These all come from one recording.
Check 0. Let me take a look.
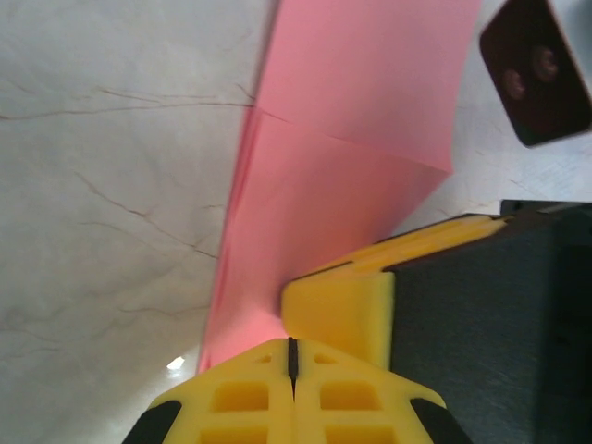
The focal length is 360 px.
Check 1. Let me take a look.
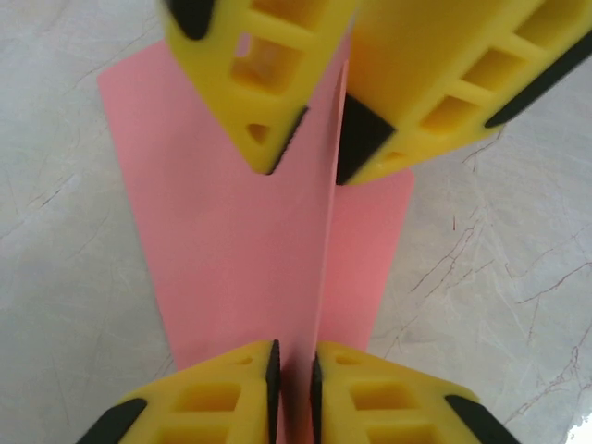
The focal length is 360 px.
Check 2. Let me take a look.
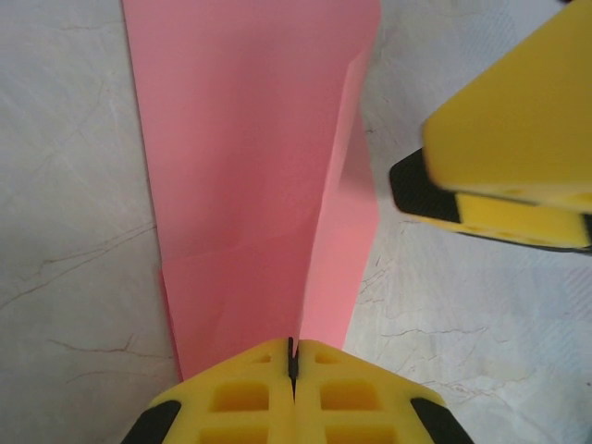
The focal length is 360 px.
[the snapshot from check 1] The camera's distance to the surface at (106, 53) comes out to 0.172 metres.
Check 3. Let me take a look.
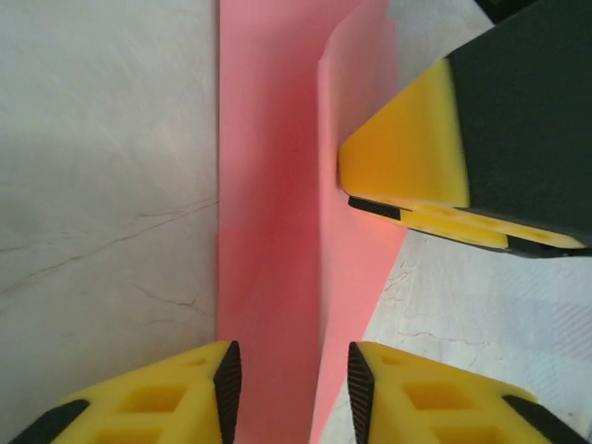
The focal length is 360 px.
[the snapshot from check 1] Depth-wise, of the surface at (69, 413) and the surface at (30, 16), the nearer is the surface at (69, 413).
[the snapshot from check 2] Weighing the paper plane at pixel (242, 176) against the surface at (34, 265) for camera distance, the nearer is the surface at (34, 265).
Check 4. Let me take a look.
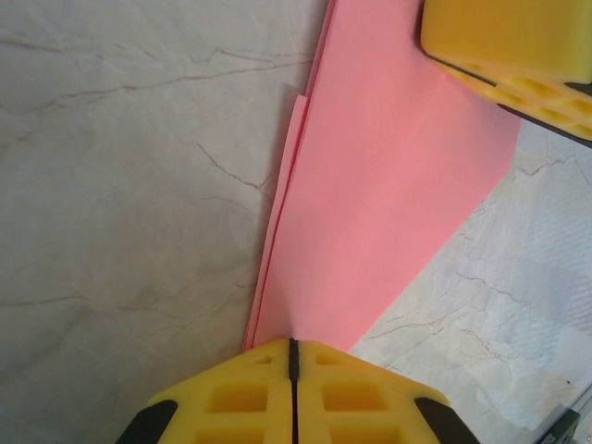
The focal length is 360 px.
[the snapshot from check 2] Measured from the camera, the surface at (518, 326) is 0.247 metres away.
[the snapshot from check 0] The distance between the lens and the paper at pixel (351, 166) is 0.122 metres.
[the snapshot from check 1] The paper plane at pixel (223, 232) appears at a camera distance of 0.127 metres.
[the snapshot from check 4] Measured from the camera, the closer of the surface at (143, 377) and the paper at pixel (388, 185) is the surface at (143, 377).
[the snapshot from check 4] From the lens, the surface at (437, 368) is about 0.156 metres away.
